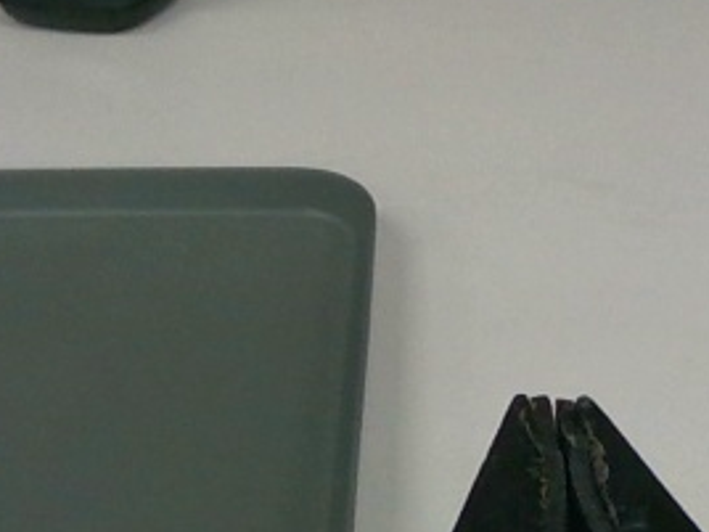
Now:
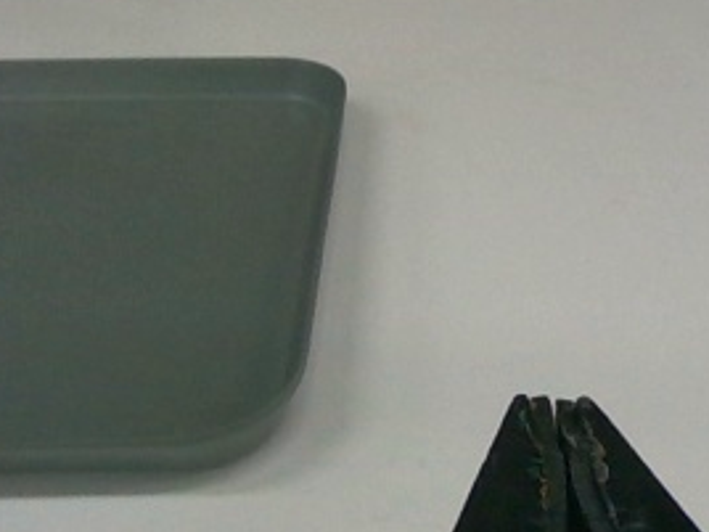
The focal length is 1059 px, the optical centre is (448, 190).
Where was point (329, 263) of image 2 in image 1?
[364, 458]
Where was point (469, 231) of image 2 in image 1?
hidden
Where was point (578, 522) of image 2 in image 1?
on the gripper
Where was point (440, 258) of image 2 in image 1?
hidden
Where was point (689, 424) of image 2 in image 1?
out of view
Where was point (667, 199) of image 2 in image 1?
out of view
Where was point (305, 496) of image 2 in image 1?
out of view
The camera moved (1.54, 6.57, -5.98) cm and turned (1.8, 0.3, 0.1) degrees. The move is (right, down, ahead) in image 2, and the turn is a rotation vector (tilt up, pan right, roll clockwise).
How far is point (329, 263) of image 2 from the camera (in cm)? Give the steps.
Match in image 1: (364, 458)
Lens distortion: small
Corrected for the turn = (364, 458) rotated by (-1.8, -0.3, -0.1) degrees = (358, 494)
Parallax in y = 494 - 263 = 231 px
Pixels from centre = 494 - 190 = 304 px
Depth = (focal length * move down - pixels from centre * move ahead) / parallax = (1059 * 6.57 - 304 * (-5.98)) / 231 = (6957.63 - (-1817.92)) / 231 = 8775.55 / 231 = 38.0 cm
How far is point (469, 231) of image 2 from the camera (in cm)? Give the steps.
Match in image 1: hidden, so can't triangulate
Depth by eye ≈ 39.8 cm
